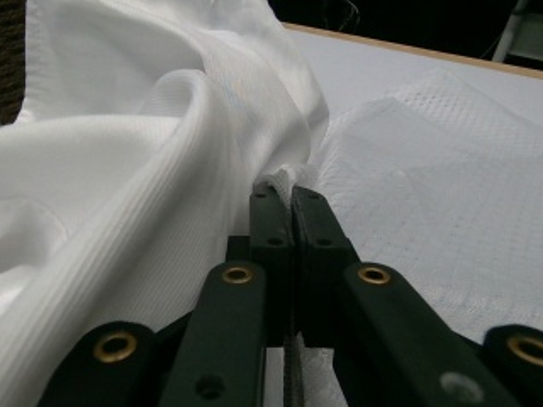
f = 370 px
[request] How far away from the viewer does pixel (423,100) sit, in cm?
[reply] 34.2 centimeters
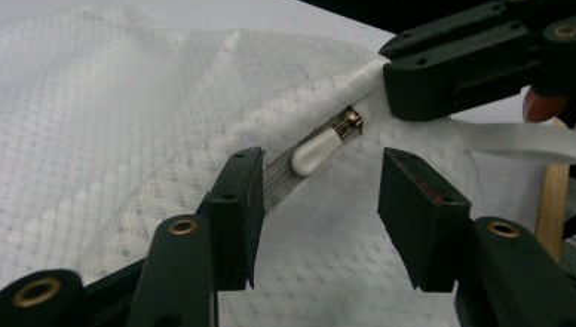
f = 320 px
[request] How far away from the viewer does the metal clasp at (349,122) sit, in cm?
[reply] 12.1 centimeters
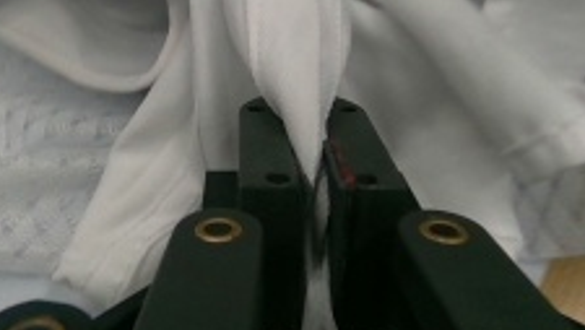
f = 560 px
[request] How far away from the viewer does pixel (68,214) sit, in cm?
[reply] 12.7 centimeters
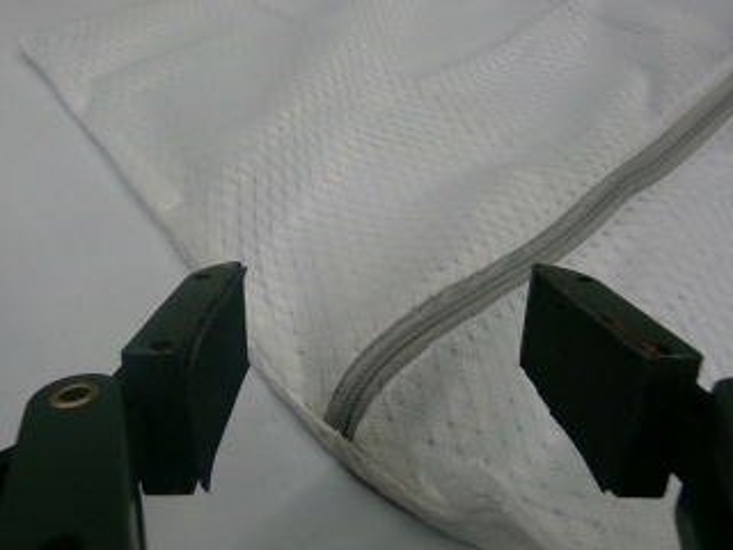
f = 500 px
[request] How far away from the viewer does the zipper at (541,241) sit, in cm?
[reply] 18.1 centimeters
